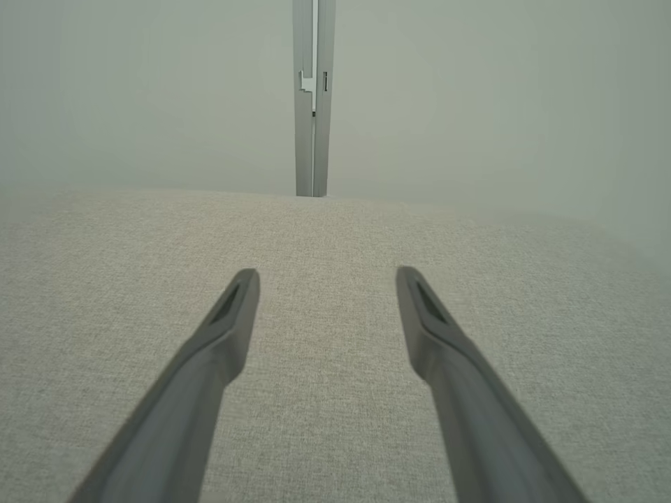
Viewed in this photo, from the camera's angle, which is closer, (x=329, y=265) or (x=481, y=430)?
(x=481, y=430)

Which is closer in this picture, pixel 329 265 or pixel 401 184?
pixel 329 265

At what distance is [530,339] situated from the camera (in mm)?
268

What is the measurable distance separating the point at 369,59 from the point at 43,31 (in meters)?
0.617

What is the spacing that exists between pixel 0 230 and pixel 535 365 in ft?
1.728

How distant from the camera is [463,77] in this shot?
24.54 inches

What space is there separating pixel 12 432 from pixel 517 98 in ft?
2.585

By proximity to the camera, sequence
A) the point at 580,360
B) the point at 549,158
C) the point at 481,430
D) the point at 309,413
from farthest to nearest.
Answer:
the point at 549,158
the point at 580,360
the point at 309,413
the point at 481,430

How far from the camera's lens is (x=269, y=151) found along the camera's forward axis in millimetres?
711

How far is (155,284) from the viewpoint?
283 millimetres

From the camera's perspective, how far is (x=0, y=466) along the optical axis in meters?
0.164

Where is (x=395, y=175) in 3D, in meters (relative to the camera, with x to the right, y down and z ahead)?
(0.125, -0.160, 0.730)

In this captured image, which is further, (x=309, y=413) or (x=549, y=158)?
(x=549, y=158)

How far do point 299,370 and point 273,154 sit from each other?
574mm

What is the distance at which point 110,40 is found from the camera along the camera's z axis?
60.2cm

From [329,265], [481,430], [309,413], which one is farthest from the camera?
[329,265]

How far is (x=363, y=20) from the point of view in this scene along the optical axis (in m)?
0.582

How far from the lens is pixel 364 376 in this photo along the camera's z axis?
227 millimetres

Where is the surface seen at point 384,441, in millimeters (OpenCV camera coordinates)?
(27, 108, 196)

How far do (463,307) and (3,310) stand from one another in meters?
0.368

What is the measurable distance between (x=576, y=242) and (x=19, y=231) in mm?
623

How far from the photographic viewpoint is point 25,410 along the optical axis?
188mm

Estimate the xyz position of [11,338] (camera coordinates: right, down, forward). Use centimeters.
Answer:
(-23.4, 6.3, 22.7)
